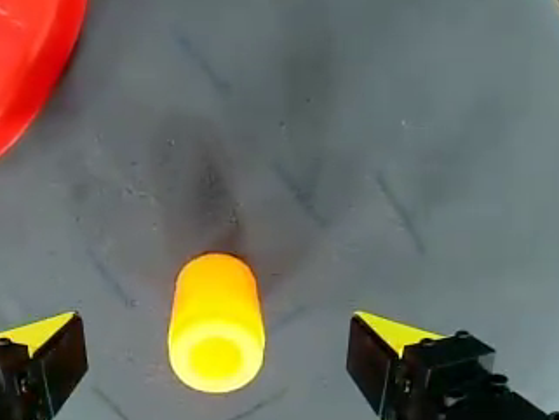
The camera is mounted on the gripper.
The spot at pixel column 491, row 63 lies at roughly 15.0cm from the camera.
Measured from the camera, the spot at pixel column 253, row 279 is 14.3cm away.
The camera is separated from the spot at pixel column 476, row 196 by 15.7cm.
